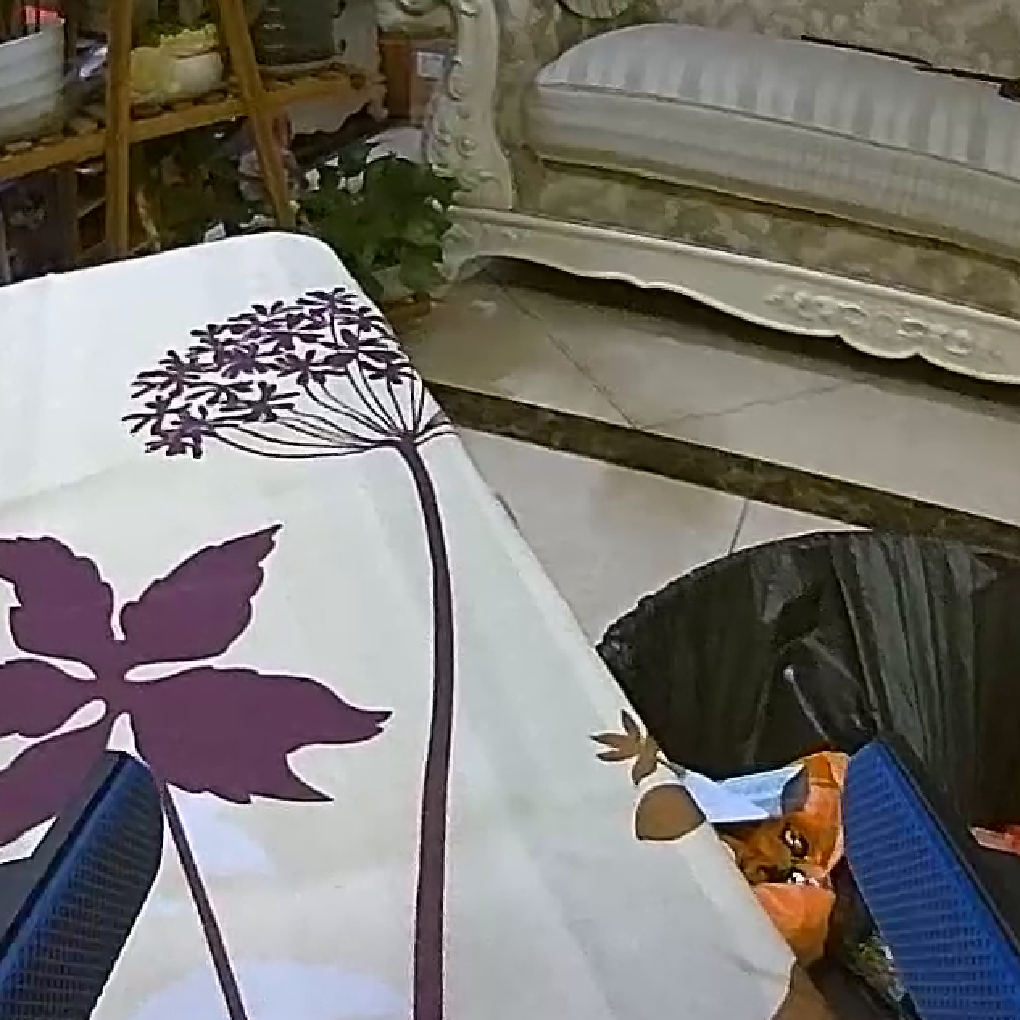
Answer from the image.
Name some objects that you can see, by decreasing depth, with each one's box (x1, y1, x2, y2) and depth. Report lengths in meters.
- green potted plant: [296, 142, 458, 325], 1.471 m
- green potted plant: [139, 129, 271, 248], 1.314 m
- orange plastic bag: [720, 751, 846, 962], 0.314 m

